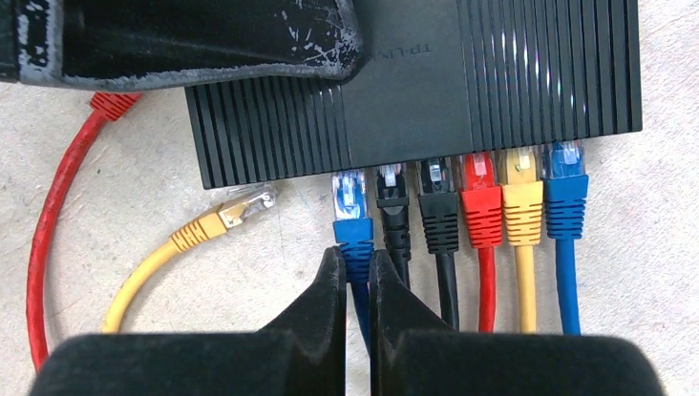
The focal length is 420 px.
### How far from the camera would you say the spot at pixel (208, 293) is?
About 17.5 cm.

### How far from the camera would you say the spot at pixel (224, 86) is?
About 13.3 cm.

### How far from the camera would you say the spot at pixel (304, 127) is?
About 13.1 cm.

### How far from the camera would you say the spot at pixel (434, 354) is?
About 3.3 cm.

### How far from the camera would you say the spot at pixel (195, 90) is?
About 13.6 cm.

